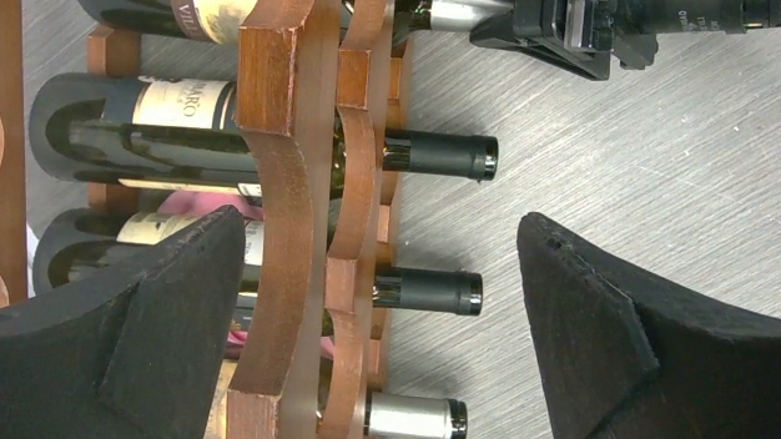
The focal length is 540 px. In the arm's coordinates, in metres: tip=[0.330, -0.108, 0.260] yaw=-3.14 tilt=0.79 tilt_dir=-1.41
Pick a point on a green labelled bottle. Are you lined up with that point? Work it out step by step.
Green labelled bottle: at (91, 240)
Where the gripper would land if lowered vertically: (431, 148)
Error right in the picture ≈ -0.219 m
Error up in the picture ≈ -0.061 m
Picture right, in the arm's axes = (cos(yaw), sin(yaw)) = (cos(-3.14), sin(-3.14)) = (-1.000, -0.002)
Picture up, in the arm's axes = (-sin(yaw), cos(yaw)) = (0.002, -1.000)
Move = error right × picture right + error up × picture up = -0.219 × (-1.000, -0.002) + (-0.061) × (0.002, -1.000) = (0.219, 0.061) m
Goal = tip + move = (0.330, -0.108) + (0.219, 0.061) = (0.549, -0.047) m
Distance to move = √(0.219² + 0.061²) = 0.227 m
Lined up (within 0.02 m)? 0.227 ≥ 0.02, so no
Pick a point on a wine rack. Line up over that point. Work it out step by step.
Wine rack: at (308, 75)
Where the gripper would land if lowered vertically: (431, 148)
Error right in the picture ≈ -0.016 m
Error up in the picture ≈ 0.038 m
Picture right, in the arm's axes = (cos(yaw), sin(yaw)) = (cos(-3.14), sin(-3.14)) = (-1.000, -0.002)
Picture up, in the arm's axes = (-sin(yaw), cos(yaw)) = (0.002, -1.000)
Move = error right × picture right + error up × picture up = -0.016 × (-1.000, -0.002) + 0.038 × (0.002, -1.000) = (0.016, -0.038) m
Goal = tip + move = (0.330, -0.108) + (0.016, -0.038) = (0.346, -0.146) m
Distance to move = √(0.016² + (-0.038)²) = 0.041 m
Lined up already (within 0.02 m)? 0.041 ≥ 0.02, so no
